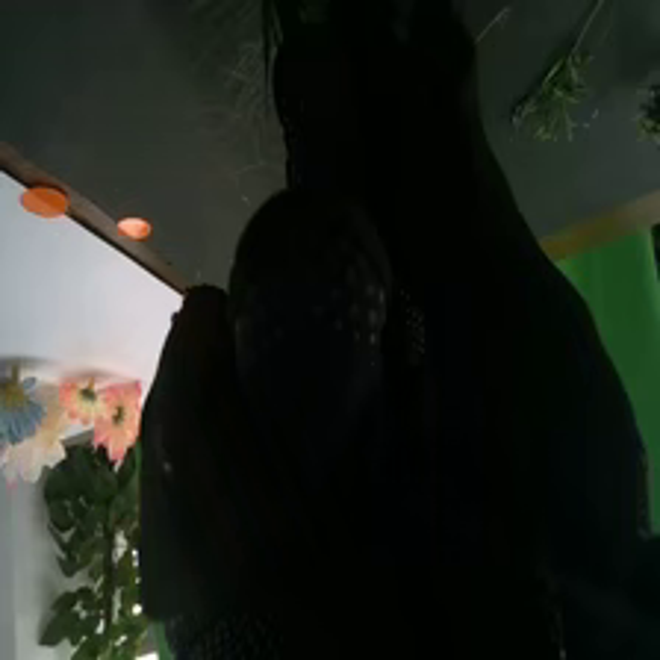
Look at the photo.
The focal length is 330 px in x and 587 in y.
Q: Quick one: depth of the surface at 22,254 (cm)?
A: 13.5 centimeters
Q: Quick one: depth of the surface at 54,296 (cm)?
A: 16.4 centimeters
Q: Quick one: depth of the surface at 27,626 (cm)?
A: 227.9 centimeters
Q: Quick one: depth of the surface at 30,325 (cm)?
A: 18.0 centimeters
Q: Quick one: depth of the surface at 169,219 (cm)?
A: 14.7 centimeters
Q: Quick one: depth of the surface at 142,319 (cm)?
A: 21.7 centimeters
